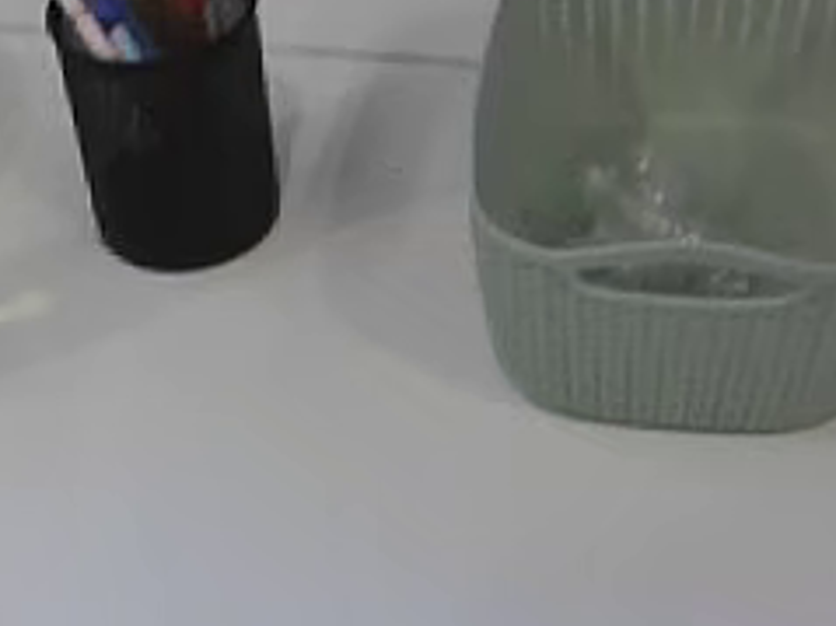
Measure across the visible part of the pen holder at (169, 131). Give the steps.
Real span ≈ 7.4 cm
Opposite edges: (79, 141), (262, 93)
Apparent span = √((262 - 79)² + (141 - 93)²) = 189 px
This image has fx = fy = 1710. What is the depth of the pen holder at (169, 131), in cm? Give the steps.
Distance from the camera = focal length · real span / apparent span = 1710 · 7.4 / 189 = 67.0 cm
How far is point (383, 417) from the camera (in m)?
0.636
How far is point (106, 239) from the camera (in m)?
0.714
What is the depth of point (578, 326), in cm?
57.5
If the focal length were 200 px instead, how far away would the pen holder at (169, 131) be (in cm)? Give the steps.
Distance from the camera = focal length · real span / apparent span = 200 · 7.4 / 189 = 7.8 cm
